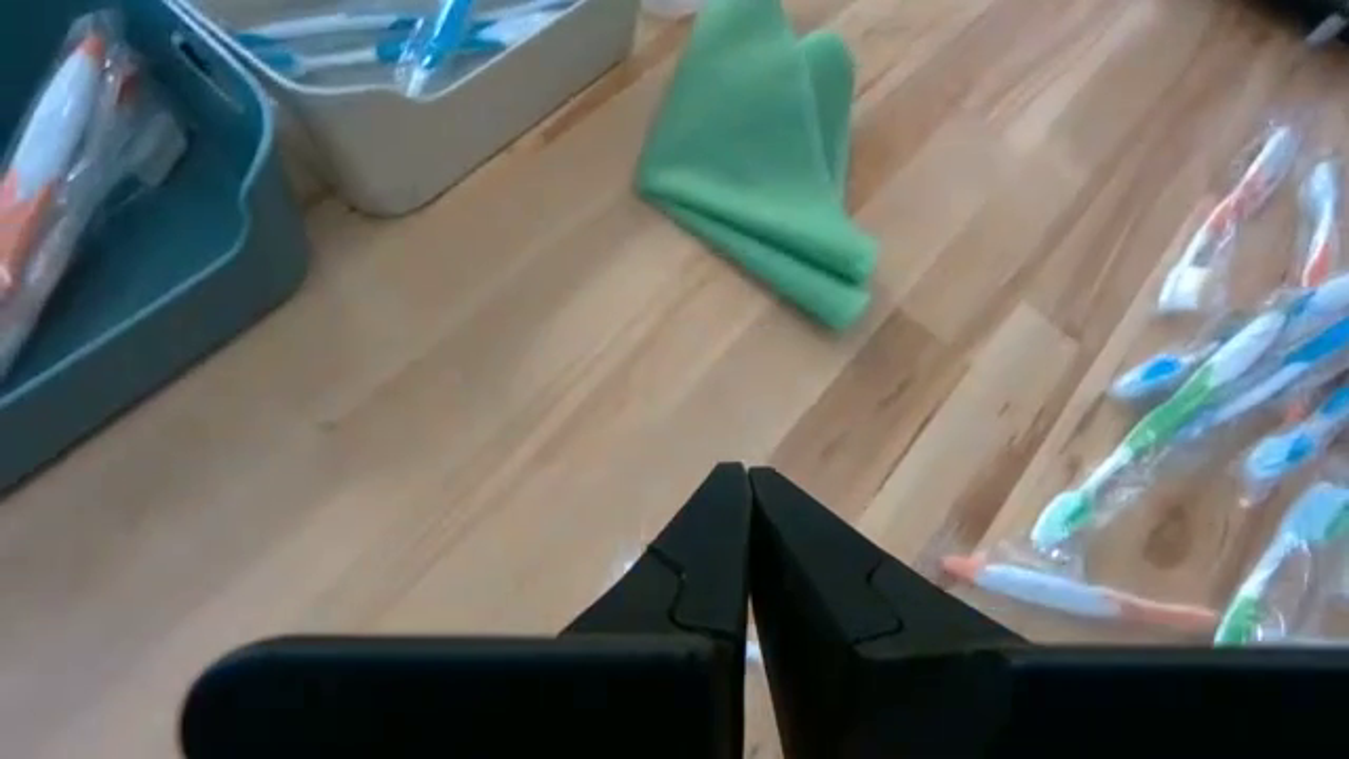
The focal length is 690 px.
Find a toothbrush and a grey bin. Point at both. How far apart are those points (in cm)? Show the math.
Toothbrush: pixel (1084, 599), depth ≈ 27.3 cm
Grey bin: pixel (203, 296), depth ≈ 23.8 cm
Gap in the image plane ≈ 35.1 cm
Depth gap = 27.3 - 23.8 = 3.5 cm
Straight-line distance = sqrt(gap in the image plane^2 + depth gap^2) = sqrt(35.1^2 + 3.5^2) = 35.3 cm
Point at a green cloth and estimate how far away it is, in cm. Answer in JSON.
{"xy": [743, 167], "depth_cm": 32.9}
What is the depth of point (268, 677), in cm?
3.5
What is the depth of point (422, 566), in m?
0.252
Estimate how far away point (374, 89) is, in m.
0.238
